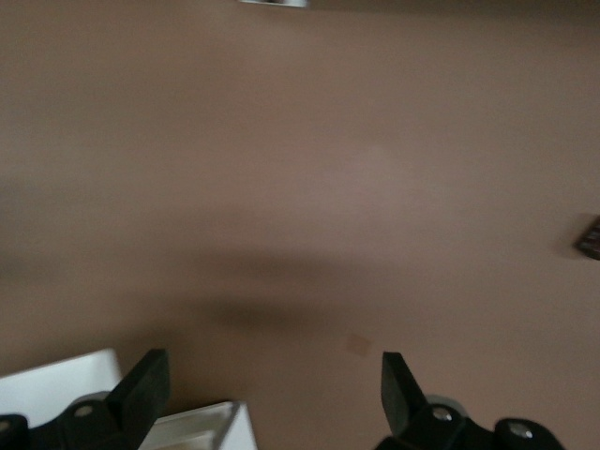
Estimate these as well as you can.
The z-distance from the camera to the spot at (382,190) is 17.8 in.
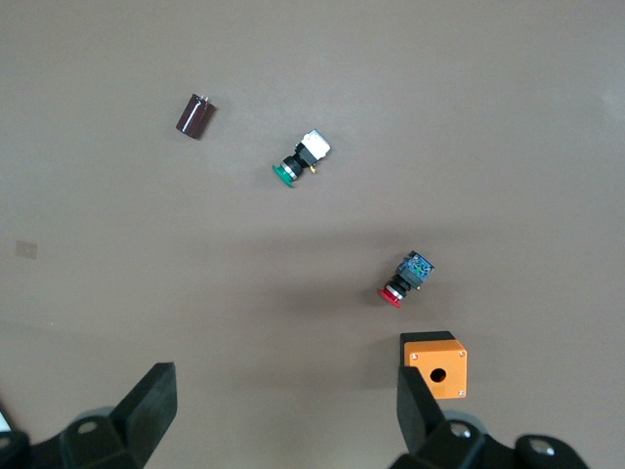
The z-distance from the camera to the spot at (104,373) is 22.8 in.
